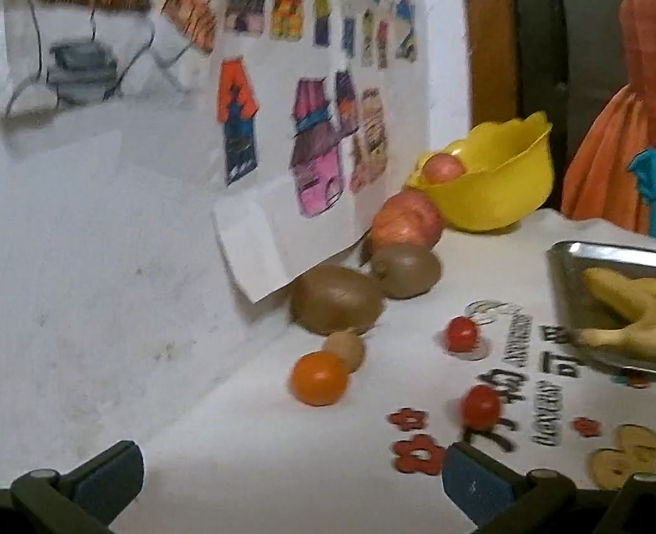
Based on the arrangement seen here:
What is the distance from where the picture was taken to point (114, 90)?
0.192 metres

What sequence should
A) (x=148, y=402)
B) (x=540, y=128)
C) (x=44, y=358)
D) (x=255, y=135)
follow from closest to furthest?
(x=44, y=358) < (x=148, y=402) < (x=255, y=135) < (x=540, y=128)

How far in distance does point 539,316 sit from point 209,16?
1.106 ft

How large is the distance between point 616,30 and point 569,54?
0.141 metres

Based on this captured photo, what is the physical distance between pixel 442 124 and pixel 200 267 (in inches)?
24.13

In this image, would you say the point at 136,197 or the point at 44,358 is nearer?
the point at 44,358

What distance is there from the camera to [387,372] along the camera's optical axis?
0.964ft

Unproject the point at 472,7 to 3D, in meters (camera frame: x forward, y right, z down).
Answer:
(0.666, 0.242, -0.434)

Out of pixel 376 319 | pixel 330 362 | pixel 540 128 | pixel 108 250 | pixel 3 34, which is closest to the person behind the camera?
pixel 3 34

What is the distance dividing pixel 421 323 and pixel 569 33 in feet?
2.732

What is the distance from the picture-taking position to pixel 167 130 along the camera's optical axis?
0.228 meters

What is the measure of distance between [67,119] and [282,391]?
192 mm

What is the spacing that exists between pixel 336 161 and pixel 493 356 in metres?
0.208

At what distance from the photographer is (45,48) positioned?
15.3 centimetres

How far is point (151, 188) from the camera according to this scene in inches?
8.83

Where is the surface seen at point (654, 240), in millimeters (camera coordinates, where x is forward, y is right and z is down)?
(610, 516, -60)

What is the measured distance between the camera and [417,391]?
10.77 inches

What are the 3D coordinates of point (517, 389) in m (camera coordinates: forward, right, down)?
(0.273, 0.122, 0.074)

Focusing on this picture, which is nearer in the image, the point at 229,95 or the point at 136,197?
the point at 136,197

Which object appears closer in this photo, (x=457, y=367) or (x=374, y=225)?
(x=457, y=367)

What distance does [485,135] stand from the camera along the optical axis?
26.42 inches

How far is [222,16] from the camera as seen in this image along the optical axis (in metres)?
0.251

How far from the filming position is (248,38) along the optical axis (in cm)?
27.8
